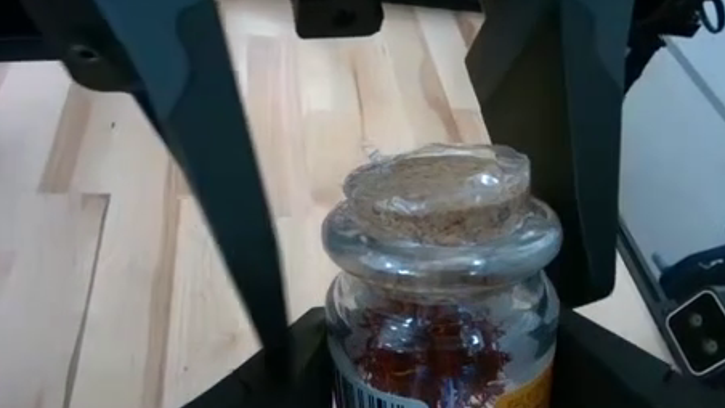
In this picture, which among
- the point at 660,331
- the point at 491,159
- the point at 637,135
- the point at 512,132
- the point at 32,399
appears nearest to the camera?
the point at 491,159

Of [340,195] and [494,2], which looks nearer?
[494,2]

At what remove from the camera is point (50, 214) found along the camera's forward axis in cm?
32.9

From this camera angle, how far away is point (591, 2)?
91 millimetres

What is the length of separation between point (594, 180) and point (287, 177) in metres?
0.313

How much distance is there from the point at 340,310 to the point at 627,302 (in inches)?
13.34

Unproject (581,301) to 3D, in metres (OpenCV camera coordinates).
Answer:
(0.038, 0.017, 0.087)

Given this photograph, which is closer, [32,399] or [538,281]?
[538,281]

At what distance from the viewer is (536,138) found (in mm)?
99

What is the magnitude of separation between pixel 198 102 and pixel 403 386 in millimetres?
50

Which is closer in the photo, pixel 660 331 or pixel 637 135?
pixel 660 331

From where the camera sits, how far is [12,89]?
395 millimetres

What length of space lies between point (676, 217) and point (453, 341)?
2010 millimetres

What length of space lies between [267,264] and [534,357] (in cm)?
4.3

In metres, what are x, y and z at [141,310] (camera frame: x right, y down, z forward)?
(-0.125, 0.061, 0.296)

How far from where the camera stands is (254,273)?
74 millimetres

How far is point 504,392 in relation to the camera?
0.075 meters

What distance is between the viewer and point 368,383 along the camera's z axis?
0.076 meters

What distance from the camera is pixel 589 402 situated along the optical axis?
0.074m

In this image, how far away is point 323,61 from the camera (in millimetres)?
488

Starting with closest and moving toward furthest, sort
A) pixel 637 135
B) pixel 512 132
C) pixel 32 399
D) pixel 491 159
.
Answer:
pixel 491 159
pixel 512 132
pixel 32 399
pixel 637 135

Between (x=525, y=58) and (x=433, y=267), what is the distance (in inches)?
2.17

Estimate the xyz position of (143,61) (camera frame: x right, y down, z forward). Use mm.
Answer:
(-31, -20, 75)
